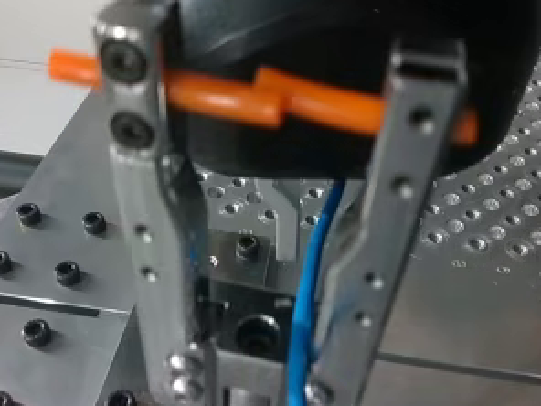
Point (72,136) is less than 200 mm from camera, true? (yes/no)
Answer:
No
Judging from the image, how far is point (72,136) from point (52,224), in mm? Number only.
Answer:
67
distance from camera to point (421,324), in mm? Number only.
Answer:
232
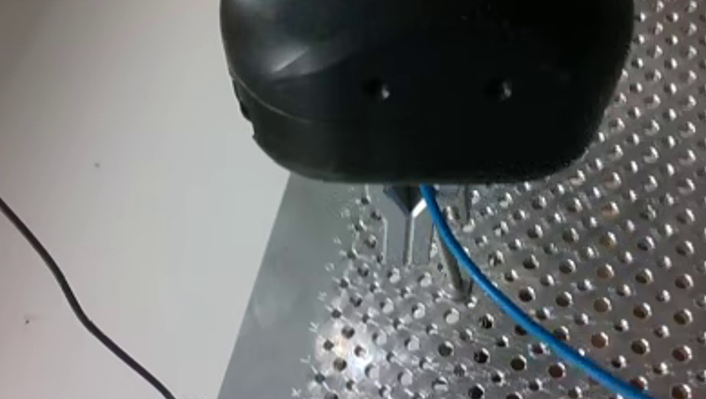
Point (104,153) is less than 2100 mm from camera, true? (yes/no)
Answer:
Yes
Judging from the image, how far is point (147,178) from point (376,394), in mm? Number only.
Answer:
1049
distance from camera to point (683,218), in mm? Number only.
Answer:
314
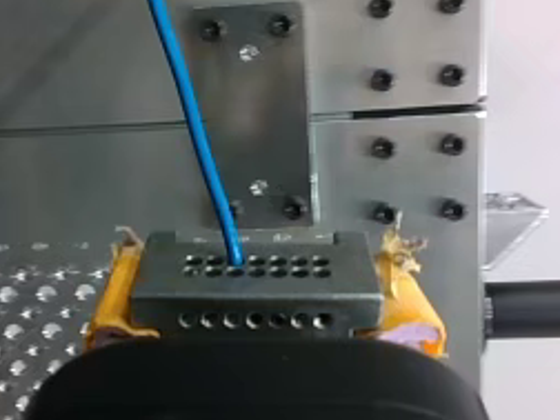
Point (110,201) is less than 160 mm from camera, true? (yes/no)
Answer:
No
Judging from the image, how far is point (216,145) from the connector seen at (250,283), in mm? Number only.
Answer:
201
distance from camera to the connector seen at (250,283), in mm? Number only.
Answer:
112
